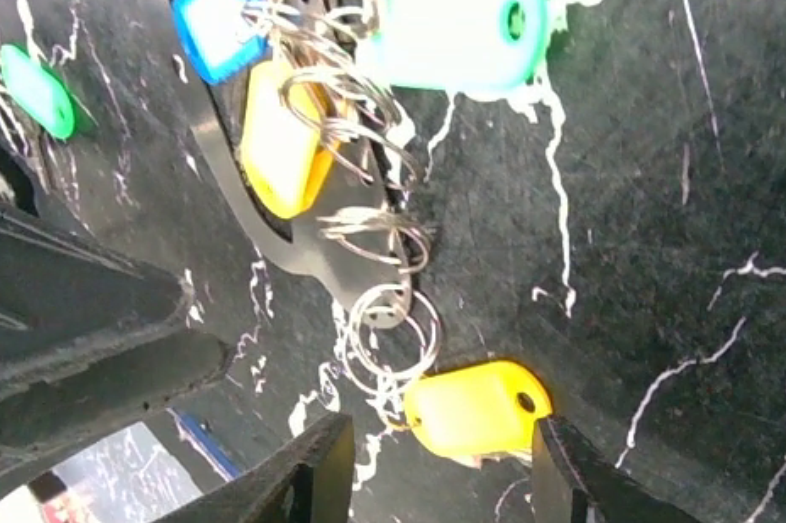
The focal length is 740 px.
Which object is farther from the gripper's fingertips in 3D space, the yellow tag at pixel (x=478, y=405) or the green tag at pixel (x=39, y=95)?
green tag
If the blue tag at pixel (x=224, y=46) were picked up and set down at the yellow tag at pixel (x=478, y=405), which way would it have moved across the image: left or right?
right
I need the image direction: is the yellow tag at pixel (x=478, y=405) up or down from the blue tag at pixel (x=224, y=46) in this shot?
down
